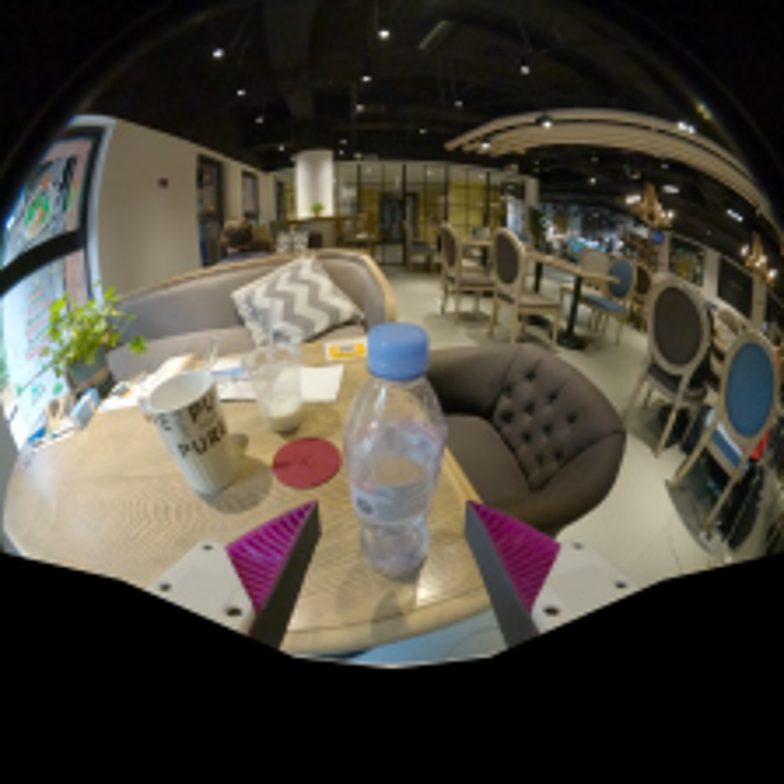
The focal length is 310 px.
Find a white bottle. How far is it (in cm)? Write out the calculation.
Location: (397, 428)
Edge pixels: (346, 440), (439, 457)
Apparent span = √((439 - 346)² + (457 - 440)²) = 95 px
Actual span ≈ 5.5 cm
Distance from the camera = focal length × actual span / apparent span = 310 × 5.5 / 95 = 17.9 cm
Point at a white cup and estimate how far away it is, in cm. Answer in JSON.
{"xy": [187, 411], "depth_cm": 25.4}
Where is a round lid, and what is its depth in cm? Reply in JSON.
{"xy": [397, 351], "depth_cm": 15.4}
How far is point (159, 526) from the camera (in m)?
0.254
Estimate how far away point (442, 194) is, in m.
5.357
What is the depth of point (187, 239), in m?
2.448
